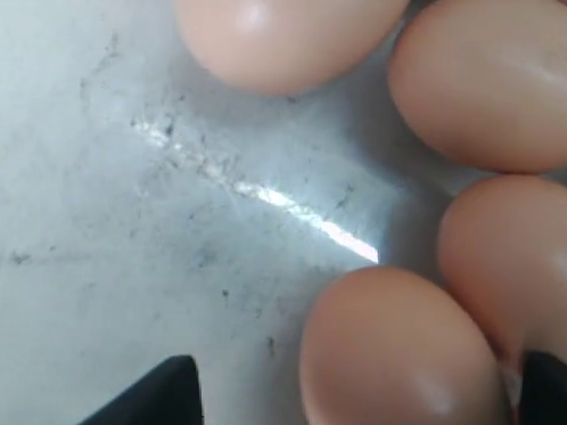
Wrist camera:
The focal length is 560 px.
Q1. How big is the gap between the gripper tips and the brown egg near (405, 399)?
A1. That's about 1.7 cm.

